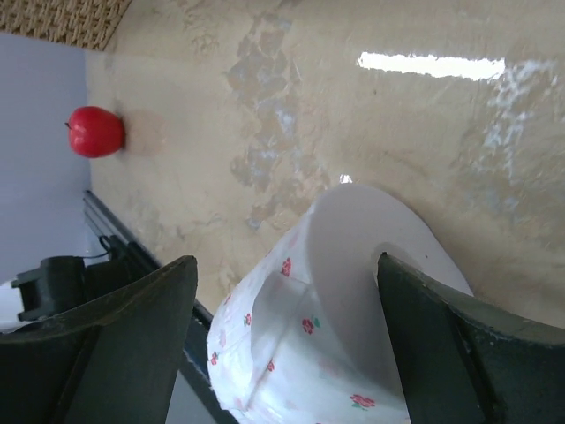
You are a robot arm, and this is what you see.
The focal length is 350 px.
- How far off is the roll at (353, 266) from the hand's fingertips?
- 2.9 centimeters
